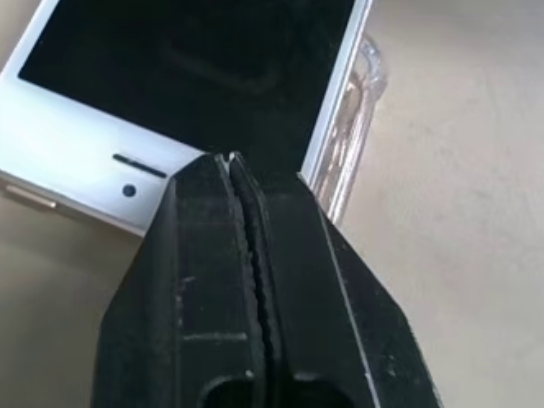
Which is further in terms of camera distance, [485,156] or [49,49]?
[485,156]

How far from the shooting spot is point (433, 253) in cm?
11.9

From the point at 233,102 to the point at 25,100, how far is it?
0.118 feet

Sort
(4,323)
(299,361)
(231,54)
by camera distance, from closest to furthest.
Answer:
1. (299,361)
2. (4,323)
3. (231,54)

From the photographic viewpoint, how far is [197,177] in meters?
0.085

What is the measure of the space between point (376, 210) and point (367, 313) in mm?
55

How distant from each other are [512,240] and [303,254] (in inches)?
2.68

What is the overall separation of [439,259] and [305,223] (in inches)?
2.08

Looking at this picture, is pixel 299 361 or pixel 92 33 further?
pixel 92 33

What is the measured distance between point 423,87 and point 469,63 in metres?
0.014

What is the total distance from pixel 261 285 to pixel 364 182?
0.058 meters

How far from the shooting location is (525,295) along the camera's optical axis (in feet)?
0.395

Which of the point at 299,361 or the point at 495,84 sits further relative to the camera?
the point at 495,84

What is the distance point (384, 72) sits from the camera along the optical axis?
0.425 ft

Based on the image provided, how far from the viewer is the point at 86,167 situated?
0.330 ft

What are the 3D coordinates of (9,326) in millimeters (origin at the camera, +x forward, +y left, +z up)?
(94, 39, -19)

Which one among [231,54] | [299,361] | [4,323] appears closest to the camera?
[299,361]

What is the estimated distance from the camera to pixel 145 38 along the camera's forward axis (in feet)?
0.368

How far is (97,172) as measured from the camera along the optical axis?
10.1 cm

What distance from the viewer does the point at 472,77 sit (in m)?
0.137

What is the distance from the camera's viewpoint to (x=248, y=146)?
0.357 feet

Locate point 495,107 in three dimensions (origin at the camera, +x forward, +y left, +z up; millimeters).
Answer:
(136, -44, 20)

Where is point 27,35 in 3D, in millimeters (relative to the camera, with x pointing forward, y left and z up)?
(109, 44, 30)
